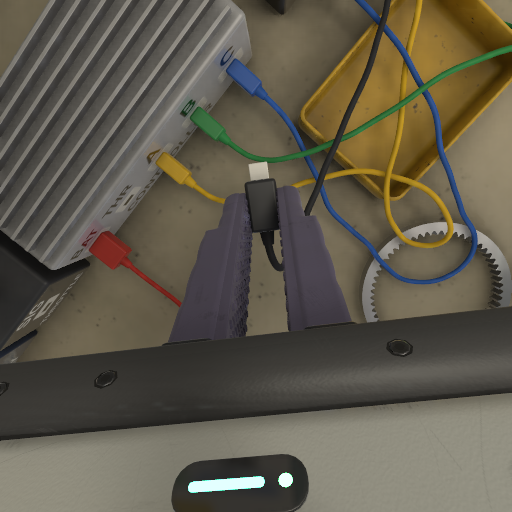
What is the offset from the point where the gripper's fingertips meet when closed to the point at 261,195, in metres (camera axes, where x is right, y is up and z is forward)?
(-0.002, 0.007, -0.008)

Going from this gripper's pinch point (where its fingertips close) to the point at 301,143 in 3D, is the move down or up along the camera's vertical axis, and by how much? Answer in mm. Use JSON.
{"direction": "up", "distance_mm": 66}

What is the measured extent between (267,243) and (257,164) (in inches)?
1.69

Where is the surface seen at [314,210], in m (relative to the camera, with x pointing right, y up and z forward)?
(0.055, 0.043, 0.353)

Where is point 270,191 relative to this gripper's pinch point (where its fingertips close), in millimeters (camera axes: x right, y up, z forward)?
(3, 9, -9)

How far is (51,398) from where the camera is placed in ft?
0.242

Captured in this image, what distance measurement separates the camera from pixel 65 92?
254 mm

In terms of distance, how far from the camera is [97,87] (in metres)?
0.253

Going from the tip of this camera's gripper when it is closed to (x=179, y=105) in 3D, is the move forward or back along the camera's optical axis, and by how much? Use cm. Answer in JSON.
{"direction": "forward", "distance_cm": 5.6}

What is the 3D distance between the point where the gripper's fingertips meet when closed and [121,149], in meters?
0.122

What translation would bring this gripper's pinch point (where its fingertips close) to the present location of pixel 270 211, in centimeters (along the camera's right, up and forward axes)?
(0.3, -0.1, -0.6)

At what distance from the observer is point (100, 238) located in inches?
12.64

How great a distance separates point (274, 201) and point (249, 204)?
0.53 inches

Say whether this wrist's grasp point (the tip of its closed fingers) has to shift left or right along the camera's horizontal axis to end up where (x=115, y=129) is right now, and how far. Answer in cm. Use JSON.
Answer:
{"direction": "left", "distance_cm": 10.1}

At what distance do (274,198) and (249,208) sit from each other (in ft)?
0.047

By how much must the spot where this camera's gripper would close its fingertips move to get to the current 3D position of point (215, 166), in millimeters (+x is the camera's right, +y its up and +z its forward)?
(-42, 59, 143)

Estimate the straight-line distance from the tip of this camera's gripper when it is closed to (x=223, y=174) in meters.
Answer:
0.157

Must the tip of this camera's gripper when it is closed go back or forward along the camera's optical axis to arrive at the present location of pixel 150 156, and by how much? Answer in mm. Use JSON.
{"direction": "forward", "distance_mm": 81}

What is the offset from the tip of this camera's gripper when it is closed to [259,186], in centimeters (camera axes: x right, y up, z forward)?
(-0.3, 1.2, -0.9)

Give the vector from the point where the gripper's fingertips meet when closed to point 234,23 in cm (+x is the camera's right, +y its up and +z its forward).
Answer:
(-1.9, 12.9, 4.1)
